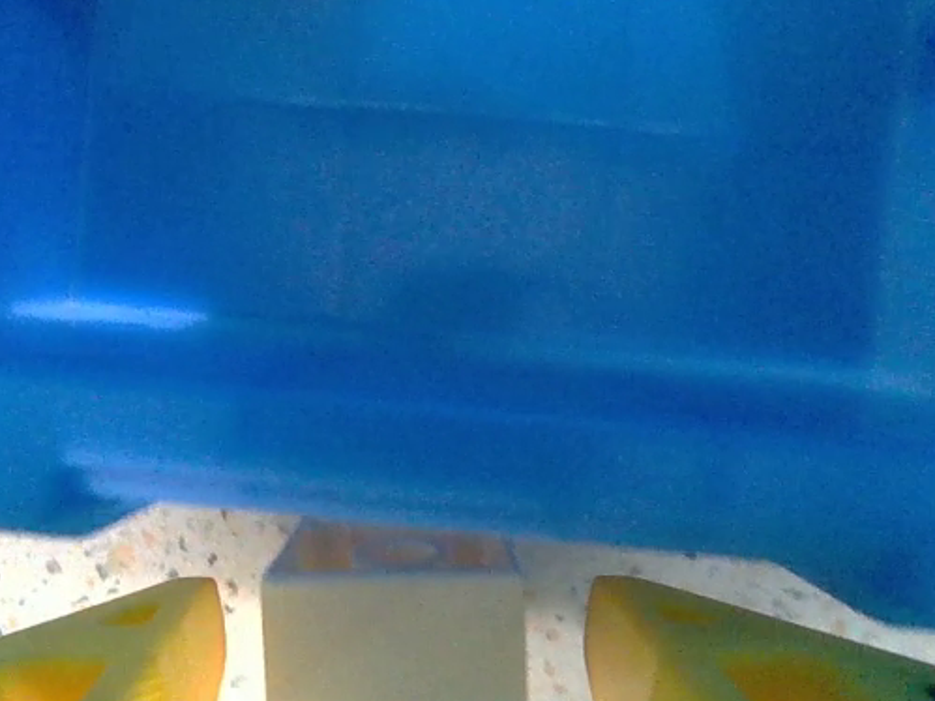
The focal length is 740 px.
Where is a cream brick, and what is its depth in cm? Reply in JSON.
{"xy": [394, 645], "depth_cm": 8.8}
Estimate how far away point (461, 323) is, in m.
0.114
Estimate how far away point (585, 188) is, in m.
0.113
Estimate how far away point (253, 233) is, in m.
0.115
